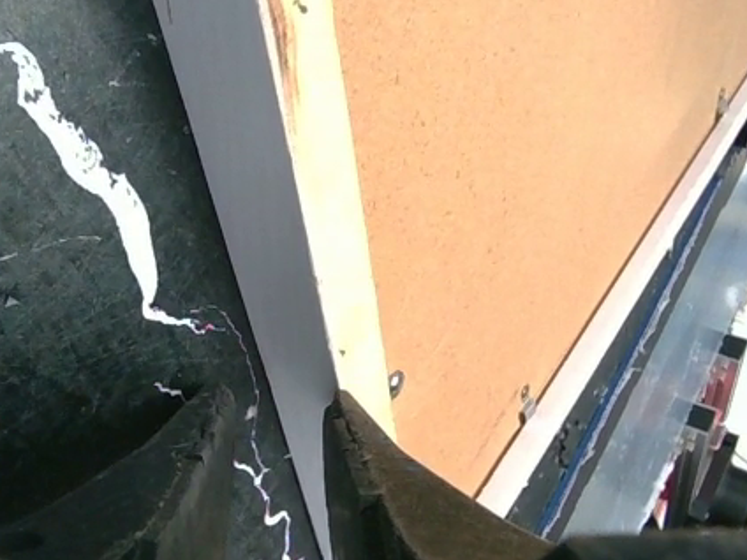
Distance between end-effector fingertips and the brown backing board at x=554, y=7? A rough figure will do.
13 centimetres
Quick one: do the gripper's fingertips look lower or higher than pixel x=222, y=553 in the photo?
higher
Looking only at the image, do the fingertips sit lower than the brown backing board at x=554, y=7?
yes
